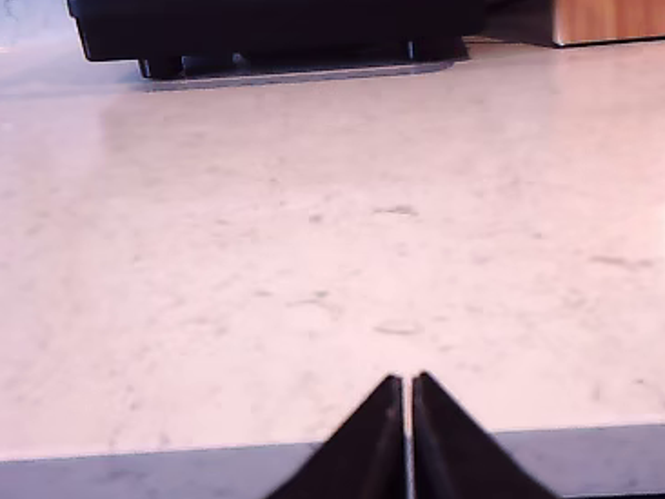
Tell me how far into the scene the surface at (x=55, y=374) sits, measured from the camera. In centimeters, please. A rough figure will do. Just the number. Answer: 21
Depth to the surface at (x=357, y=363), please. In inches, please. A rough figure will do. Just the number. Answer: 8
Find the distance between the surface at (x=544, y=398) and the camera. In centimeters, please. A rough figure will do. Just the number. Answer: 18
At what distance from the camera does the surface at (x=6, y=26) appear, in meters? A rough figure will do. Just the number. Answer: 0.76
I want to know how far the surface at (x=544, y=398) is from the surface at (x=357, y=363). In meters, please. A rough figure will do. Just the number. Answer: 0.05
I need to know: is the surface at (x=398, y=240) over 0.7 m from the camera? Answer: nope
